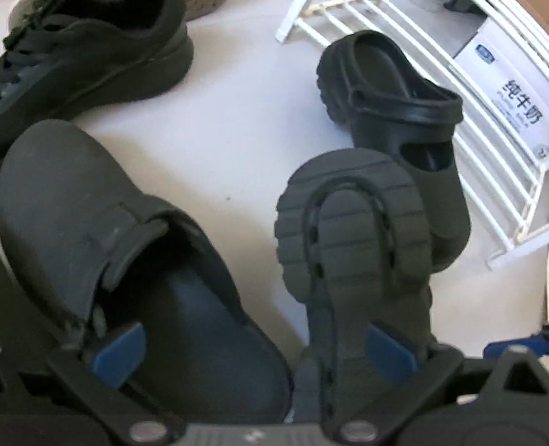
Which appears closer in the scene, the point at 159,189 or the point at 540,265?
the point at 159,189

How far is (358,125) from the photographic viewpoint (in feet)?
0.97

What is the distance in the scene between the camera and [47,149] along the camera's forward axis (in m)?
0.19

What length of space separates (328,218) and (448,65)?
0.52 meters

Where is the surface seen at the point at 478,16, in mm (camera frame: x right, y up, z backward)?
(618, 625, -819)

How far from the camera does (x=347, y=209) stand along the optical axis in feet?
0.69

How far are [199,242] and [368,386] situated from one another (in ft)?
0.43

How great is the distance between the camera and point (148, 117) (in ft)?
1.03

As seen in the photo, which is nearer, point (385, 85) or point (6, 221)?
point (6, 221)

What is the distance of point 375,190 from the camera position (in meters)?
0.21

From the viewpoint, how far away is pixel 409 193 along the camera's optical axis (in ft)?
0.66

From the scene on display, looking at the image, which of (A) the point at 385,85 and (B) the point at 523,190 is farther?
(B) the point at 523,190

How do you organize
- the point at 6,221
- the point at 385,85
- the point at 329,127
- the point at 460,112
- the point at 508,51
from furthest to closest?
the point at 508,51 → the point at 329,127 → the point at 385,85 → the point at 460,112 → the point at 6,221

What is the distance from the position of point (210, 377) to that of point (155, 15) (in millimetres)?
282

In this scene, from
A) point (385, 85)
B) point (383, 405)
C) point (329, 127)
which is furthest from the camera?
point (329, 127)

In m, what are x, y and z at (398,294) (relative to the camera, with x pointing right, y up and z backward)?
(0.075, -0.043, -0.205)

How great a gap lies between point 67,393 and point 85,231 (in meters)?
0.11

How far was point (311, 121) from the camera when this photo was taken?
1.234ft

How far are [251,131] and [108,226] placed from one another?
212 millimetres

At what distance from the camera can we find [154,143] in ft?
1.00

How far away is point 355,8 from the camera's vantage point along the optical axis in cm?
53.1

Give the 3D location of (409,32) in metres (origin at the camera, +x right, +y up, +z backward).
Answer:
(0.250, 0.350, -0.559)

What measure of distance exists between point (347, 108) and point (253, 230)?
135mm
